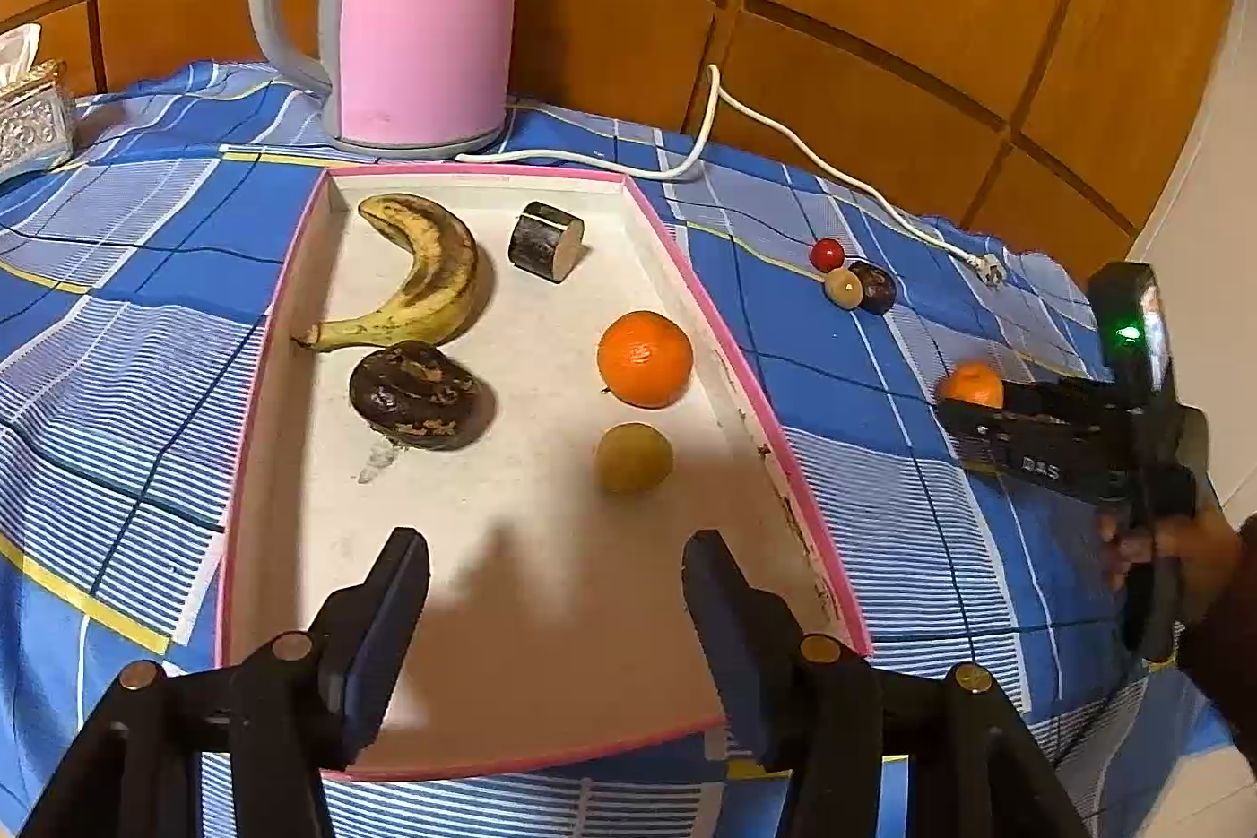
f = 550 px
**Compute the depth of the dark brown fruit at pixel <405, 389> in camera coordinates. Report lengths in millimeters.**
179 mm.

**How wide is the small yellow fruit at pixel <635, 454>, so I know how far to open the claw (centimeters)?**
2.8 cm.

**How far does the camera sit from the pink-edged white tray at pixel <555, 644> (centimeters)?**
16.0 cm.

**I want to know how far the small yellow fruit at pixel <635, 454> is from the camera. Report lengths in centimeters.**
19.0 cm.

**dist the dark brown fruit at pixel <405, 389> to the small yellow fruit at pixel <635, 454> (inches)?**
3.2 in.

